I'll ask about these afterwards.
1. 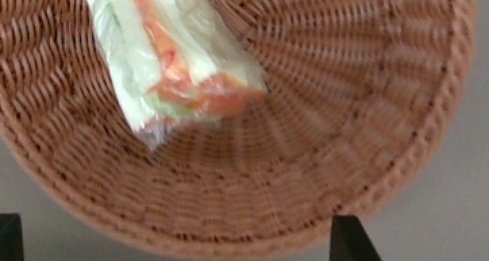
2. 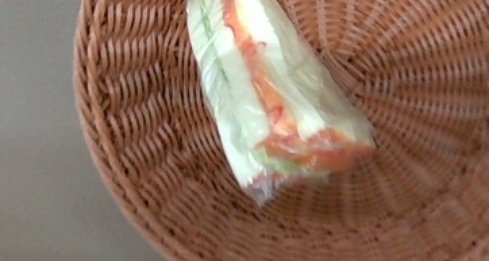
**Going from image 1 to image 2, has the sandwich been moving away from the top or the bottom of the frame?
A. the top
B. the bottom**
A.

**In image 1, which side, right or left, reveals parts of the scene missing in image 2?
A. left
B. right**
B.

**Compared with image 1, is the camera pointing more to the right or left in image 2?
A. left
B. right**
A.

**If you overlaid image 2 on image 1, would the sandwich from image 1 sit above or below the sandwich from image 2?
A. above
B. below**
A.

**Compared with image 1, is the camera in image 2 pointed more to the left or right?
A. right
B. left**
B.

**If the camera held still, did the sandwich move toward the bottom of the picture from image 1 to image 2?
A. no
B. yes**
B.

